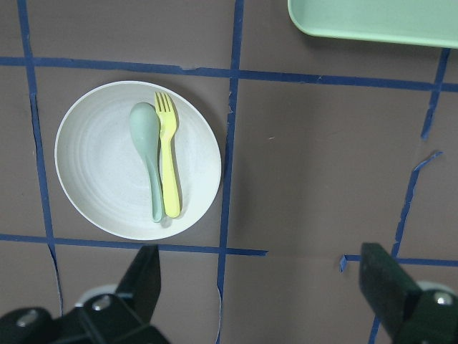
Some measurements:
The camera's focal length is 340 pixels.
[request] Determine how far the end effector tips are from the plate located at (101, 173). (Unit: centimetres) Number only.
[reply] 32.6
